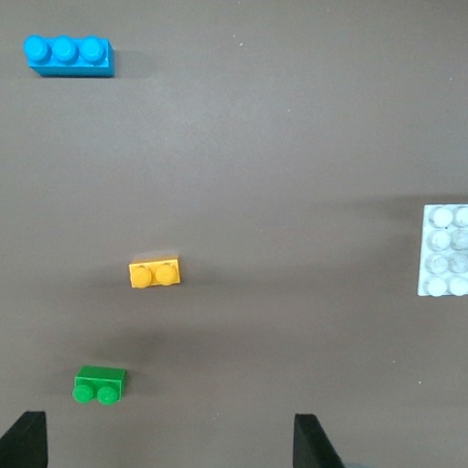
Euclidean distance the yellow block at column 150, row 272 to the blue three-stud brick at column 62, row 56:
11 in.
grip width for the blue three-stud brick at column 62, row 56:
2 in.
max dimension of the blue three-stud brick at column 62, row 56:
4 in.
